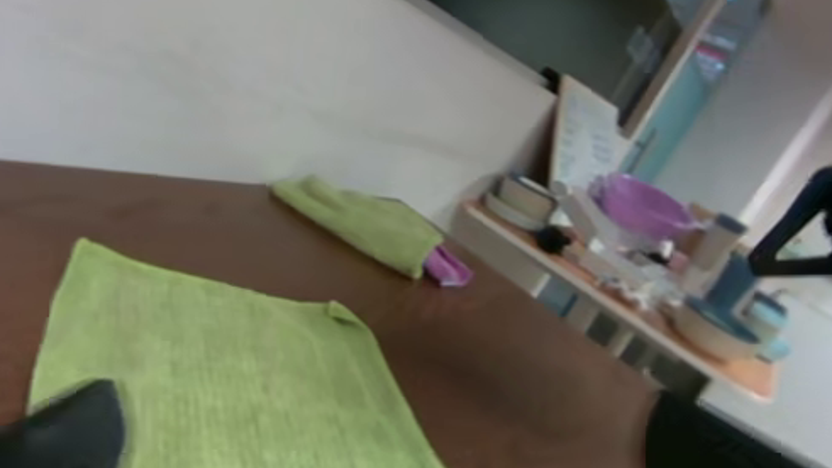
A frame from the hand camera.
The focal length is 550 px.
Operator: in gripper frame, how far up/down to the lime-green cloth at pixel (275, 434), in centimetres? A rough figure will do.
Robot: Down by 25 centimetres
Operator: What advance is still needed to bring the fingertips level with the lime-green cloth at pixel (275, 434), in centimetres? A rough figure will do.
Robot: 22 centimetres
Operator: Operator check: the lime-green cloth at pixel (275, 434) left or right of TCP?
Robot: Left
